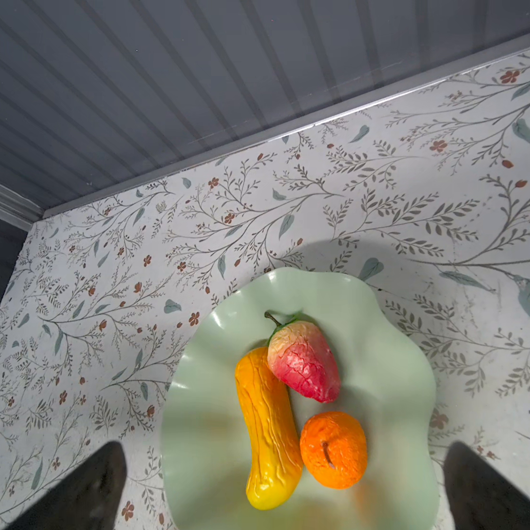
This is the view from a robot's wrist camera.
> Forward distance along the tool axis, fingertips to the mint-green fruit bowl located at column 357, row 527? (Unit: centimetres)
6.2 centimetres
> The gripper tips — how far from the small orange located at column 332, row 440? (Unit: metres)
0.158 metres
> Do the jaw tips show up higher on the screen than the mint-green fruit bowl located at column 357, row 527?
yes
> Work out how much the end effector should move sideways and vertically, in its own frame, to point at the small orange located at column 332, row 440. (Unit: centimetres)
right: 3.6 centimetres and down: 11.9 centimetres
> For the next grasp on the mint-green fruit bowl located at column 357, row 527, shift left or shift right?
right
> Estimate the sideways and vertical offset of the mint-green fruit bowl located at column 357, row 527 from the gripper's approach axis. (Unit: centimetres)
right: 5.1 centimetres and down: 15.5 centimetres
